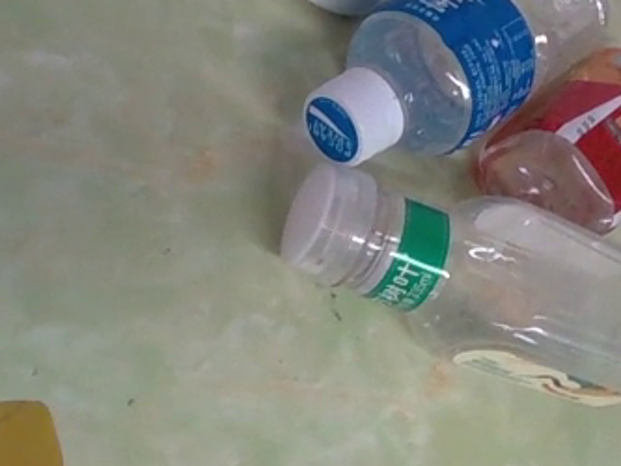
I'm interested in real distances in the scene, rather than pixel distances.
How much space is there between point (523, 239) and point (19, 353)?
165 mm

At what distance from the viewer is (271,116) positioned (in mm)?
280

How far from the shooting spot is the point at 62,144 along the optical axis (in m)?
0.24

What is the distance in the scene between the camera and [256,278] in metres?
0.26

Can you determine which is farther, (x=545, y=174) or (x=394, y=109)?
(x=545, y=174)

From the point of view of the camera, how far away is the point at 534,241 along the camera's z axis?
0.858 ft

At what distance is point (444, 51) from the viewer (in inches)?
9.90

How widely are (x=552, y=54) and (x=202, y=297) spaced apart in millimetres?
169

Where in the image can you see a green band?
(414,256)

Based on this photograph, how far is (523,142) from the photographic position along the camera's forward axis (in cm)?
29.4

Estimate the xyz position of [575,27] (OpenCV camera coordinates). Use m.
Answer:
(0.114, -0.089, 0.299)

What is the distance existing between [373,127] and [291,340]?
0.08 m

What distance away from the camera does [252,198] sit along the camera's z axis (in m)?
0.27

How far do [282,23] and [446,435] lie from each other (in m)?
0.17

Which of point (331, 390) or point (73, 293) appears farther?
point (331, 390)

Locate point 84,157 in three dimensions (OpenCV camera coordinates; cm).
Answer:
(-7.0, -2.4, 24.2)

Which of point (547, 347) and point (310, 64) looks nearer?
point (547, 347)

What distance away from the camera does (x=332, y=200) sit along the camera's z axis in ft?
0.79
